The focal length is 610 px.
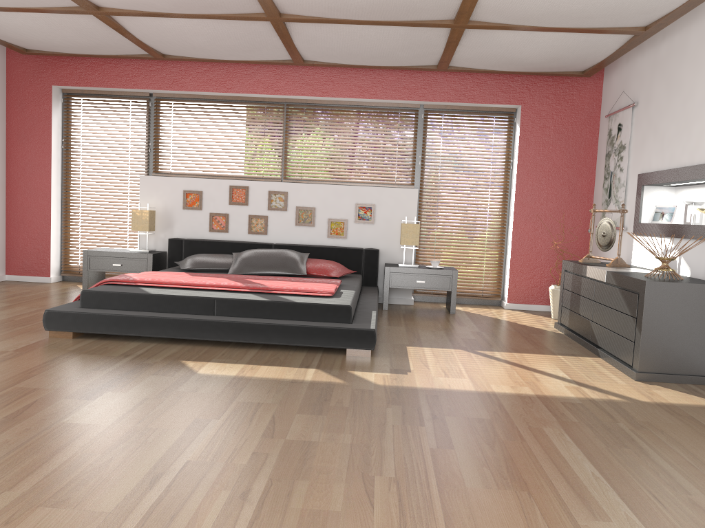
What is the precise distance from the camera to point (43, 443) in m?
2.30

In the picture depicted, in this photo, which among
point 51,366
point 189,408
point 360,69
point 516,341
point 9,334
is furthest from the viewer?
point 360,69

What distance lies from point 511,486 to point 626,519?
1.22 ft

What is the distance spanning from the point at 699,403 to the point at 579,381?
2.02 ft

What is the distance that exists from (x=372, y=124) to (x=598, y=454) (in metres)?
4.74

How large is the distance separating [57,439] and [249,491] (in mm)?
871

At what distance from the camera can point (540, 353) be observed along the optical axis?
4.30m

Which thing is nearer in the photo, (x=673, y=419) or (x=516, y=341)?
(x=673, y=419)

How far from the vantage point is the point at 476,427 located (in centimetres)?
271

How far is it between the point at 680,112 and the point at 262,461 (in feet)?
13.2

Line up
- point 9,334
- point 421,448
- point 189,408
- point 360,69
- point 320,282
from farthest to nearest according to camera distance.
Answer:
point 360,69 → point 320,282 → point 9,334 → point 189,408 → point 421,448

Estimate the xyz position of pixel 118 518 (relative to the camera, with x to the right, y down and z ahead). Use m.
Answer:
(-0.68, 0.74, 1.78)

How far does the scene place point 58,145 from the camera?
6633 mm

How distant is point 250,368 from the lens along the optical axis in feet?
11.5

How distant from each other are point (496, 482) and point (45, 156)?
6.07 metres

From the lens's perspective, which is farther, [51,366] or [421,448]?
[51,366]

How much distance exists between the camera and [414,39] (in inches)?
195

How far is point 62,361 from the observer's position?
11.4 ft

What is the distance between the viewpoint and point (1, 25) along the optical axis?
5.12 metres

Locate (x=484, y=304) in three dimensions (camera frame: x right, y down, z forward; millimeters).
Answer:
(1428, 436, 6614)

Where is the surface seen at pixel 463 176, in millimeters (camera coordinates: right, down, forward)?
(1181, -933, 6488)

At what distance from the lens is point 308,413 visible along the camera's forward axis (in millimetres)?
2786

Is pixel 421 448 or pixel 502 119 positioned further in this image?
pixel 502 119
